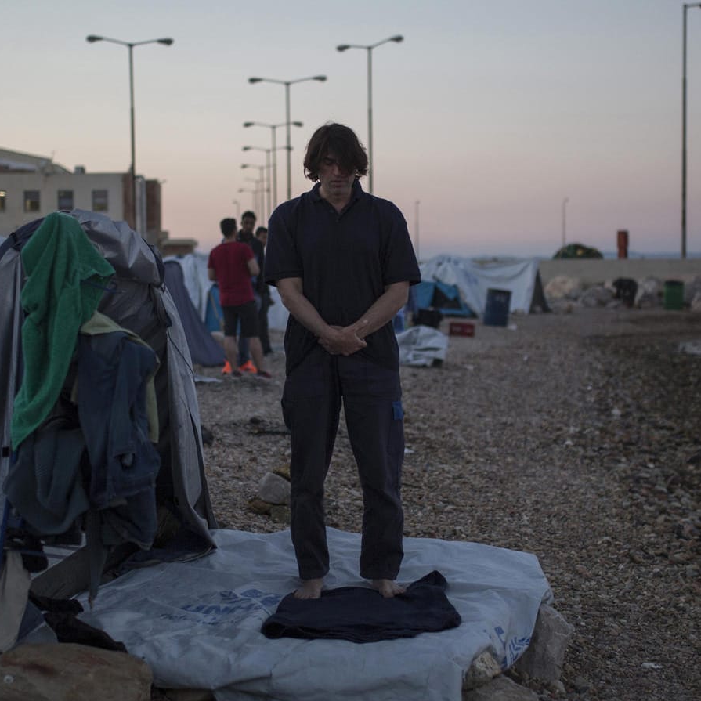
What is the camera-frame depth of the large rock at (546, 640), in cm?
441.0
